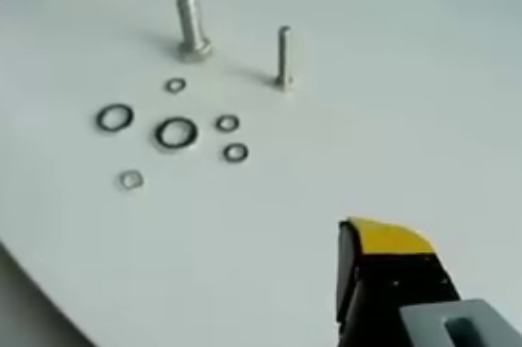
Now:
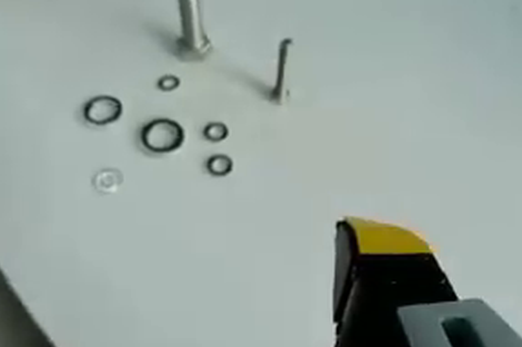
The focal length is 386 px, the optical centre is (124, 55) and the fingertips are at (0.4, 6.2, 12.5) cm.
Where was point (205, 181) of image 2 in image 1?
[222, 170]
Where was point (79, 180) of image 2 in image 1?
[99, 184]
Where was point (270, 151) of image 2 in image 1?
[282, 137]
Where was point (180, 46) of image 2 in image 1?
[182, 50]
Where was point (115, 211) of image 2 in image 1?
[138, 210]
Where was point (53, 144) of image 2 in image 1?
[70, 153]
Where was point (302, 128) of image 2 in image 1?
[309, 112]
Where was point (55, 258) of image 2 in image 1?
[85, 260]
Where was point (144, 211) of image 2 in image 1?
[168, 205]
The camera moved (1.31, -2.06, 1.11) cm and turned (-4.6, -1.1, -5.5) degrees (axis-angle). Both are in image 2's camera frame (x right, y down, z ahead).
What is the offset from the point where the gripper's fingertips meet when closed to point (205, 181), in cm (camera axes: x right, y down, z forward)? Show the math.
Same point in image 1: (222, 170)
Lens distortion: small
Corrected for the turn = (222, 170) rotated by (4.6, 1.1, 5.5) degrees = (218, 146)
Disparity in y = 146 − 181 = -35 px
Pixels from centre = 146 − 55 = 91 px
Depth = (focal length × move down − pixels from centre × move ahead) ÷ disparity = (386 × (-2.06) − 91 × 1.11) ÷ (-35) = (-795.16 − 101.01) ÷ (-35) = -896.17 ÷ (-35) = 25.6 cm
Right of the camera ≈ 5.6 cm
Down from the camera ≈ 8.9 cm
Offset = (right, down, depth) − fingertips = (5.6, 8.9, 25.6) − (0.4, 6.2, 12.5) = (5.2, 2.7, 13.1) cm
Between the fingers? no
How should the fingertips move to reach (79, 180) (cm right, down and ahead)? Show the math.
Same point in image 1: (99, 184)
Lens distortion: small
Corrected for the turn = (99, 184) rotated by (4.6, 1.1, 5.5) degrees = (96, 148)
Disparity in y = 148 − 180 = -32 px
Pixels from centre = 148 − 55 = 93 px
Depth = (focal length × move down − pixels from centre × move ahead) ÷ disparity = (386 × (-2.06) − 93 × 1.11) ÷ (-32) = (-795.16 − 103.23) ÷ (-32) = -898.39 ÷ (-32) = 28.1 cm
Right of the camera ≈ -3.5 cm
Down from the camera ≈ 9.5 cm
Offset = (right, down, depth) − fingertips = (-3.5, 9.5, 28.1) − (0.4, 6.2, 12.5) = (-3.9, 3.3, 15.6) cm
Between the fingers? no
